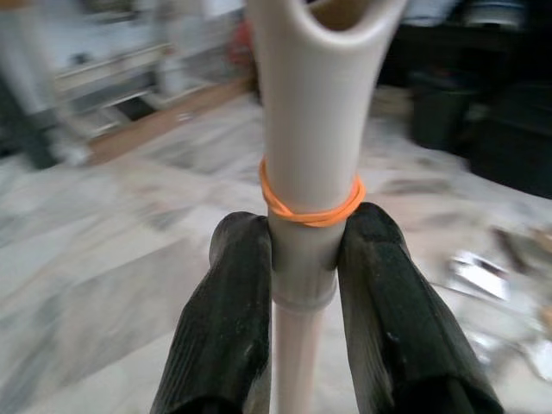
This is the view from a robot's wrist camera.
Prompt: In the actual world, the spot at pixel (166, 233) is how far from the spot at pixel (173, 231)? Tell me briefly.
Response: My estimate is 0.9 in.

Prompt: In the actual world, the spot at pixel (140, 304) is how far from the spot at pixel (468, 263)? Tell me briefly.
Response: My estimate is 34.6 in.

Prompt: In the actual world, the spot at pixel (526, 300) is how far from the spot at pixel (338, 272)? Tell me briefly.
Response: My estimate is 41.3 in.

